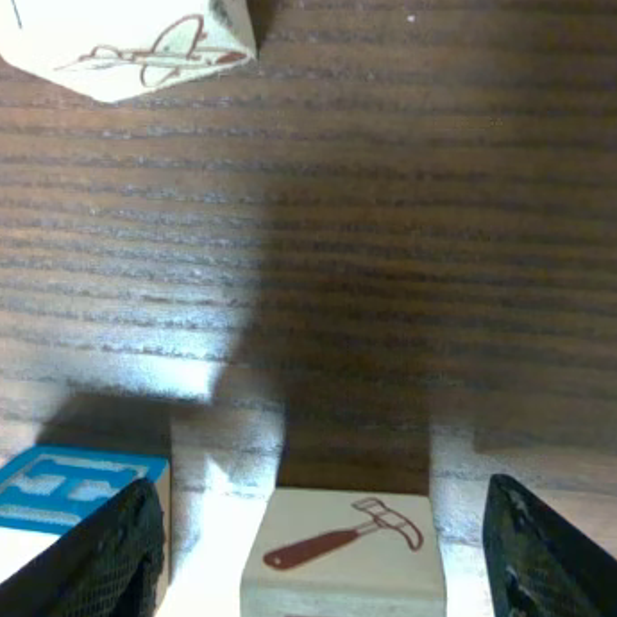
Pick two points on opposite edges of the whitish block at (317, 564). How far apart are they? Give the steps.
Physical span ≈ 3.0 cm
Edges: (247, 564), (440, 564)
Span in the image = 440 - 247 = 193 px
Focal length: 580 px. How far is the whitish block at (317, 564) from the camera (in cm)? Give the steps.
Distance from the camera = focal length · physical span / span in the image = 580 · 3.0 / 193 = 9.0 cm
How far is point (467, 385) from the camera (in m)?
0.11
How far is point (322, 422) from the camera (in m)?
0.11
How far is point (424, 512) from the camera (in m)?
0.10
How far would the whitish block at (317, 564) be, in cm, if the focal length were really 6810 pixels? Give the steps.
Distance from the camera = focal length · physical span / span in the image = 6810 · 3.0 / 193 = 105.9 cm
